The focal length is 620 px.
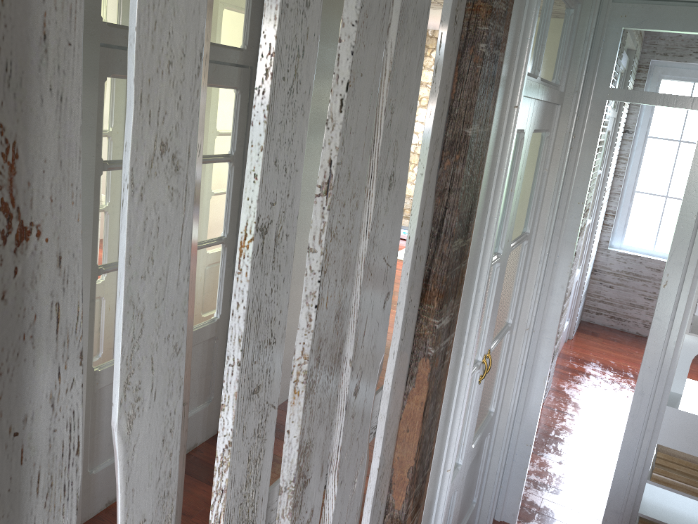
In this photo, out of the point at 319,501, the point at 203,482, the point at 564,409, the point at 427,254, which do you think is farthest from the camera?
the point at 564,409

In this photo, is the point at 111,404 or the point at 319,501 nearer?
the point at 319,501

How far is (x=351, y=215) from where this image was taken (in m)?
1.01

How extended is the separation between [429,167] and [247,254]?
2.07 ft

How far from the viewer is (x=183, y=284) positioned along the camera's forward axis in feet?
2.19

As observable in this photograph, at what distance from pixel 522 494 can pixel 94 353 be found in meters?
2.59

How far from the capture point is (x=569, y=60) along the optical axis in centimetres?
253

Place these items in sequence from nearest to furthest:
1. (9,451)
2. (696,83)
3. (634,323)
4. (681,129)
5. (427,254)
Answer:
1. (9,451)
2. (427,254)
3. (696,83)
4. (681,129)
5. (634,323)

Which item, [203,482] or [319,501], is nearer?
[319,501]

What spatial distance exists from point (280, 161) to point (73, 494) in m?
0.43

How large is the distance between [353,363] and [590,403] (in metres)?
4.06

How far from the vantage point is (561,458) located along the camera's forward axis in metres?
3.91

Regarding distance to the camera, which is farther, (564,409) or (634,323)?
(634,323)

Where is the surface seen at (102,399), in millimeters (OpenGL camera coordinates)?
(-1091, -605, -2784)

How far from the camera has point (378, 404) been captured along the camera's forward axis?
1410mm

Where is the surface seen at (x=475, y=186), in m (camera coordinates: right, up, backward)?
(0.30, 0.18, -1.49)

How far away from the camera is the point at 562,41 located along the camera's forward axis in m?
2.44

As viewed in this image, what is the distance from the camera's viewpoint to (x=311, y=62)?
31.0 inches

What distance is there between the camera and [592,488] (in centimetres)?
365

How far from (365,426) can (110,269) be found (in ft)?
5.54

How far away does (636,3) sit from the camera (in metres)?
2.55

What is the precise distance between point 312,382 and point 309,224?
2.88m

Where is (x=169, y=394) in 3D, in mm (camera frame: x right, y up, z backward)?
(-198, -145, -694)
